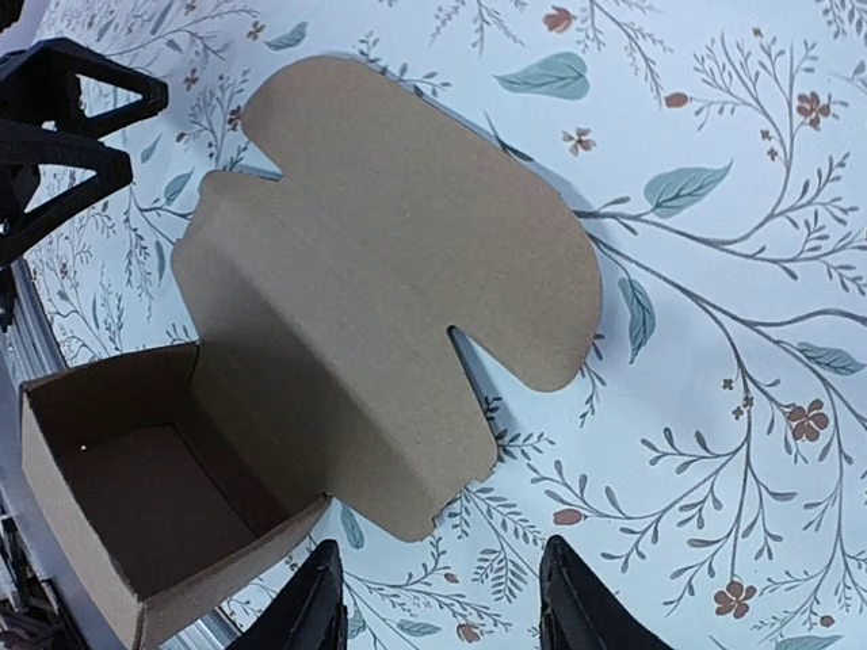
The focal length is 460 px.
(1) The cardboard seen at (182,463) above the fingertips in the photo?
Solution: Yes.
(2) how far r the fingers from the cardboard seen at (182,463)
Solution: Around 19.8 centimeters, I'd say.
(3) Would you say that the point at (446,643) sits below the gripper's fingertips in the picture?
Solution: Yes.
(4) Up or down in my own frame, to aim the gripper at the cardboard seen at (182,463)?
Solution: Move down.
